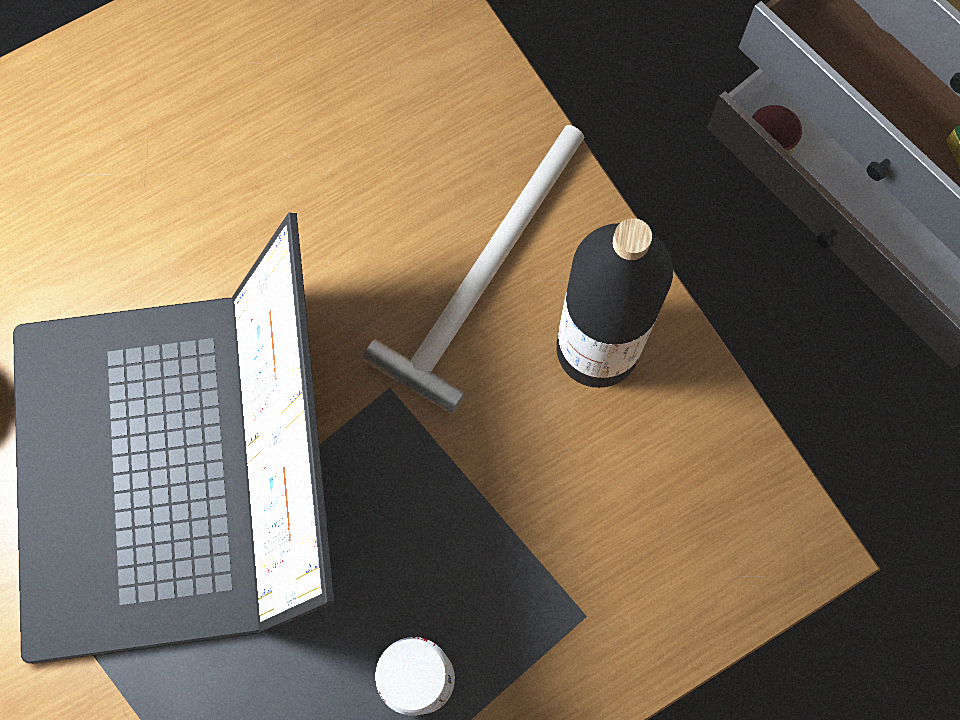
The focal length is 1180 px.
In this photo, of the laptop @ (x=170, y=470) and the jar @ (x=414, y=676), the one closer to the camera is the jar.
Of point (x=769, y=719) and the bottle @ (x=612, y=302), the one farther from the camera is point (x=769, y=719).
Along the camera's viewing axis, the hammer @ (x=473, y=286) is 1.24 m out.
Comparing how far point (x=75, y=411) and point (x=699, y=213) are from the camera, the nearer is point (x=75, y=411).
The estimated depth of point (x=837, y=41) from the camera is 1.70 m.
